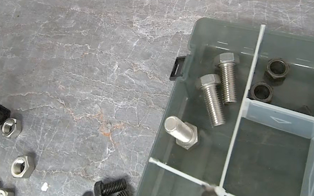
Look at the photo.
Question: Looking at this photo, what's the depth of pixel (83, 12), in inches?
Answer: 14.5 inches.

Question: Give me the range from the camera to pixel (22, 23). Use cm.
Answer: 39.9 centimetres.

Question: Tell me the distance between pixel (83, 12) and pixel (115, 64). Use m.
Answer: 0.115 metres.

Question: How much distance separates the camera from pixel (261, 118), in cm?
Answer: 23.5 centimetres.

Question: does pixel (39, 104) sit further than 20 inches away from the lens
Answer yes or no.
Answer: No.

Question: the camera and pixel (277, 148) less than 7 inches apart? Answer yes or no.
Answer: No.

